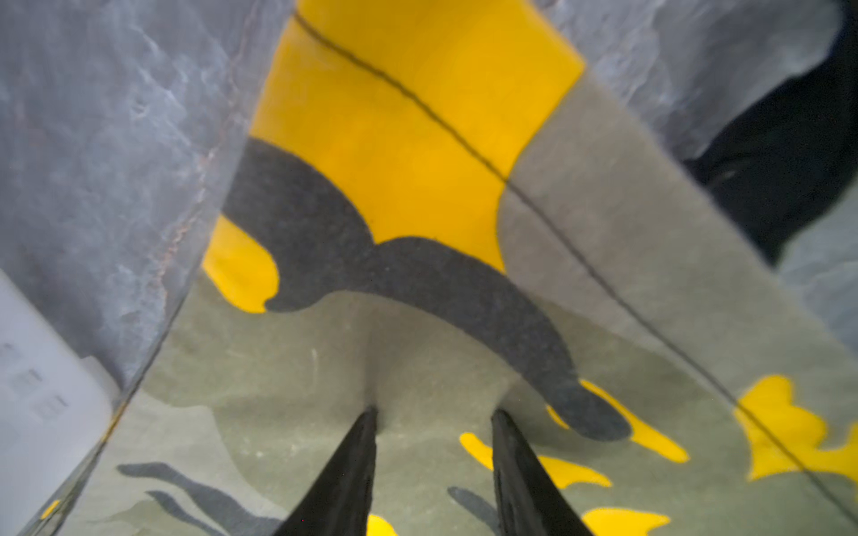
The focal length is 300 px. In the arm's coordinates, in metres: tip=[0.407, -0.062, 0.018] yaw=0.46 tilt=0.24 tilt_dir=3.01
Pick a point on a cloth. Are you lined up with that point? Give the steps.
Cloth: pixel (469, 250)
Spot straight below the gripper: (433, 414)
Gap right in the image: about 0.009 m
Gap up in the image: about 0.055 m
Image right, in the arm's axes = (cos(yaw), sin(yaw)) = (cos(0.46), sin(0.46)) = (0.896, 0.444)
Image up, in the arm's axes = (-sin(yaw), cos(yaw)) = (-0.444, 0.896)
Move = gap right * image right + gap up * image up = 0.009 * (0.896, 0.444) + 0.055 * (-0.444, 0.896) = (-0.016, 0.053) m
New position = tip + move = (0.407, -0.062) + (-0.016, 0.053) = (0.391, -0.009) m
Distance to move = sqrt((-0.016)^2 + 0.053^2) = 0.055 m
Lined up (within 0.02 m)? 0.055 >= 0.02, so no
